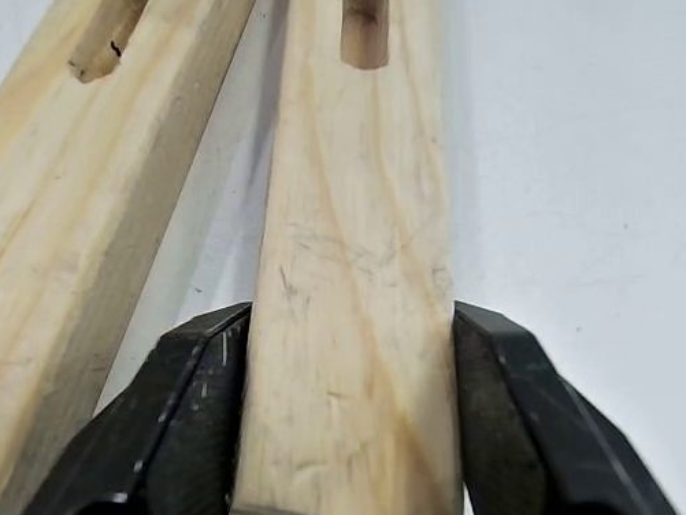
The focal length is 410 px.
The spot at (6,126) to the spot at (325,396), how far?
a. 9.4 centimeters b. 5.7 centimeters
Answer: a.
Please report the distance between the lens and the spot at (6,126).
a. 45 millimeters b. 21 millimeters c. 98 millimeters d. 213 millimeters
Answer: c.
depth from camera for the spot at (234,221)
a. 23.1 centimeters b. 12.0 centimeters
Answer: b.
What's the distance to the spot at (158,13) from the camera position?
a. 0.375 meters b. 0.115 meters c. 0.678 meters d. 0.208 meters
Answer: b.
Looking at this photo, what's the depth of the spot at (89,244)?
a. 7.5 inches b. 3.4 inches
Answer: b.
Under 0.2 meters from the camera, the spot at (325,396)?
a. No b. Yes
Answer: b.
